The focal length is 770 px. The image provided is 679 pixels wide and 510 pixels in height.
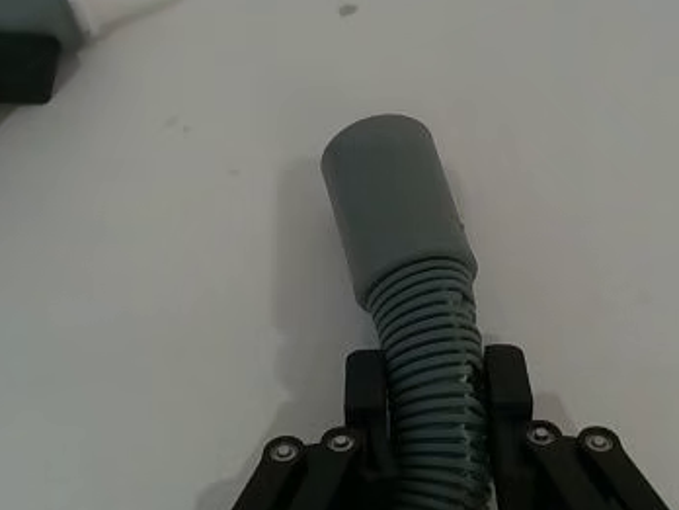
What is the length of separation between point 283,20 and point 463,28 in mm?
47

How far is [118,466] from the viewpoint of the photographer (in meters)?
0.158

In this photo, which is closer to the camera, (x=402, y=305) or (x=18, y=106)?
(x=402, y=305)

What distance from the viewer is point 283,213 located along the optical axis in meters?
0.180

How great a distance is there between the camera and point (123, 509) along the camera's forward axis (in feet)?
0.505

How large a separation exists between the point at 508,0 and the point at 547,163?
5.2 cm

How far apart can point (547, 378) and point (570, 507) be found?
31 millimetres

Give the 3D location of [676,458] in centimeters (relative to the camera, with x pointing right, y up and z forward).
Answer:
(6.8, -4.1, 14.7)

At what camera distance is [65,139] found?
19.4 centimetres

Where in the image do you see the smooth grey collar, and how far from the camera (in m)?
(389, 192), 0.169 m

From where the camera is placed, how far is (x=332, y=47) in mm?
201

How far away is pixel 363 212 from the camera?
0.555ft

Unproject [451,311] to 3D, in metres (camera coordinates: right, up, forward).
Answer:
(0.024, -0.012, 0.164)

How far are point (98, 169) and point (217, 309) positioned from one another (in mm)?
48

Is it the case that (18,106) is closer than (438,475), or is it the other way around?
(438,475)

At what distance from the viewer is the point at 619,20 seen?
199 mm

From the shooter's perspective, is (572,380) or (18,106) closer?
(572,380)

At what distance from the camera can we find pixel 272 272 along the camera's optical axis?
0.174 m
